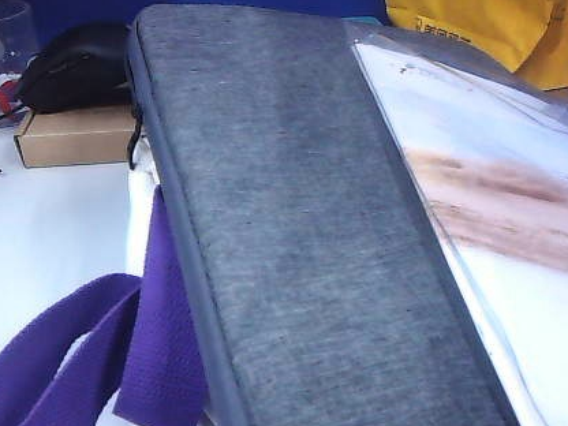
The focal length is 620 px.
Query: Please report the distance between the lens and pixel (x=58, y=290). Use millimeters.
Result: 350 millimeters.
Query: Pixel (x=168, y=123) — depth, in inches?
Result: 11.1 inches.
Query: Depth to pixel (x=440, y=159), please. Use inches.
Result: 10.3 inches.
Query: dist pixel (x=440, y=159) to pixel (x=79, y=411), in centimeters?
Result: 17.1 centimeters.
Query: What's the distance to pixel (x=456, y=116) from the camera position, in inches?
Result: 11.8 inches.
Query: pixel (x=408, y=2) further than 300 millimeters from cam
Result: Yes.
